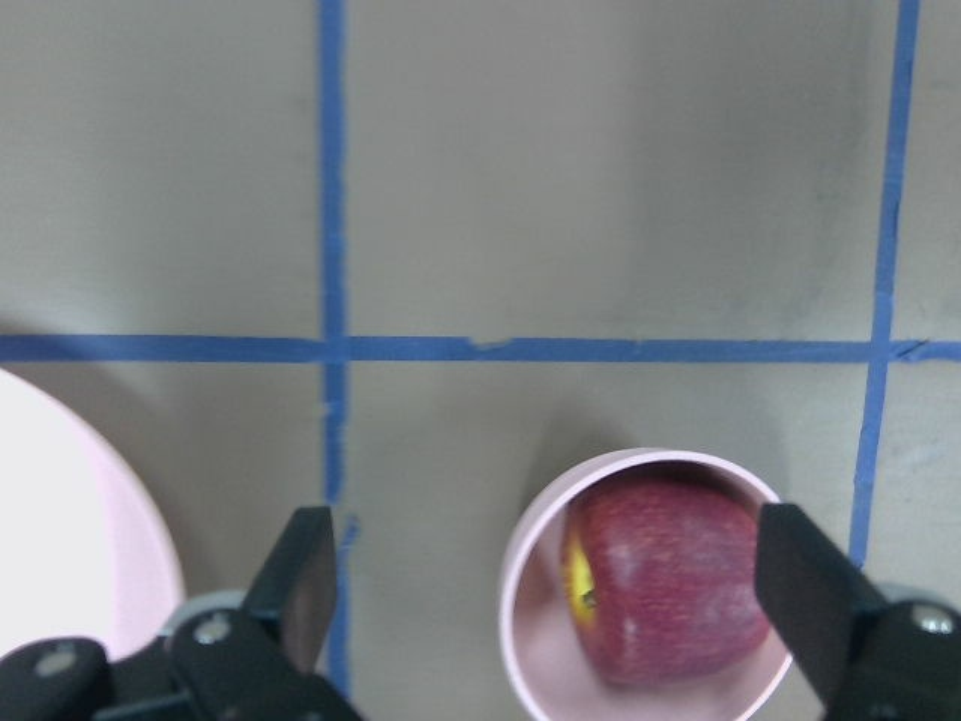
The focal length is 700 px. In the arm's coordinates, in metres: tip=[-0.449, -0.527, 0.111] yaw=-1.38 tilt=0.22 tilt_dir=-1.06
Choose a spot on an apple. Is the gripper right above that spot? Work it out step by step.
Apple: at (658, 547)
Where the gripper would land: (461, 411)
Offset right in the image ≈ 0.058 m
Offset up in the image ≈ -0.037 m
Image right, in the arm's axes = (cos(yaw), sin(yaw)) = (cos(-1.38), sin(-1.38)) = (0.190, -0.982)
Image up, in the arm's axes = (-sin(yaw), cos(yaw)) = (0.982, 0.190)
Move = offset right × image right + offset up × image up = 0.058 × (0.190, -0.982) + (-0.037) × (0.982, 0.190) = (-0.025, -0.064) m
Target = tip + move = (-0.449, -0.527) + (-0.025, -0.064) = (-0.474, -0.591) m
Distance to move = √((-0.025)² + (-0.064)²) = 0.069 m
Lined up (within 0.02 m)? 0.069 ≥ 0.02, so no
